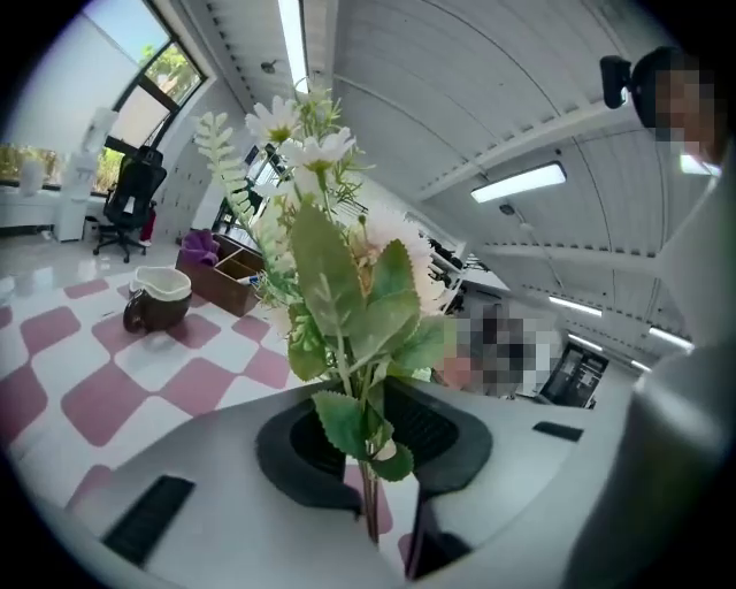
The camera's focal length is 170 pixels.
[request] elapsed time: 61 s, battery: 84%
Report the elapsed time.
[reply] 61 s
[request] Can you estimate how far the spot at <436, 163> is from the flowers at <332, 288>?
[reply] 293 centimeters.
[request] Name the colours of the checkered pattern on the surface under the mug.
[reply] Pink and white
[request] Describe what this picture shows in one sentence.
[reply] A gripper holds a bunch of artificial-looking flowers with green leaves above a checkered surface, with a mug and a divided wooden box on it, in a bright room with ceiling lights.
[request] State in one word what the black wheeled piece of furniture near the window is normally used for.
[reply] Sitting
